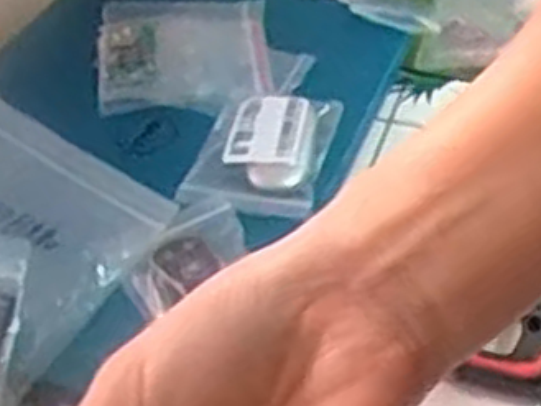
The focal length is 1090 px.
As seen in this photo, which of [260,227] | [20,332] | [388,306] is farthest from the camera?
[260,227]

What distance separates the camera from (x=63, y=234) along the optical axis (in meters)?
0.52

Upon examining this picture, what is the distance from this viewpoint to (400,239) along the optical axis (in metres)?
0.27

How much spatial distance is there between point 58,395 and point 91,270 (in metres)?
0.06

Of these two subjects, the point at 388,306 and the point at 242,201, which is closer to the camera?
the point at 388,306

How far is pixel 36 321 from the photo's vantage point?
0.50m

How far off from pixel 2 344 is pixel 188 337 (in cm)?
25.6

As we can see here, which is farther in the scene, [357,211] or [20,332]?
[20,332]

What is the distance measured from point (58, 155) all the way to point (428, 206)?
0.32m

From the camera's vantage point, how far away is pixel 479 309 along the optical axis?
27.0 centimetres

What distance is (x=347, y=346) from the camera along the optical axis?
0.841 feet

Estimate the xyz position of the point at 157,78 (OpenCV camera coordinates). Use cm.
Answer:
(-6.6, -7.3, 64.4)

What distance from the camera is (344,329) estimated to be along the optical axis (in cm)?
25.8

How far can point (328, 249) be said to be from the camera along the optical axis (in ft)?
0.88

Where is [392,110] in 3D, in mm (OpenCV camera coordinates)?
(74, -56, 664)

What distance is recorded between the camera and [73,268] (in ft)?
1.69

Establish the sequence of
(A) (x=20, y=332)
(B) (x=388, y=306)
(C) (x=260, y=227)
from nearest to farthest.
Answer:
(B) (x=388, y=306) → (A) (x=20, y=332) → (C) (x=260, y=227)

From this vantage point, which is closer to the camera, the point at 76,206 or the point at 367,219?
the point at 367,219

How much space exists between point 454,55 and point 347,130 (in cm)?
13.0

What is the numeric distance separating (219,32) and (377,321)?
1.423 ft

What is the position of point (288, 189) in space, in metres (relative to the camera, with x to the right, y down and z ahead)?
(0.009, -0.007, 0.566)

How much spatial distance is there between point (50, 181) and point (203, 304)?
294 millimetres

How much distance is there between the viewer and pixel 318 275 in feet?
0.87
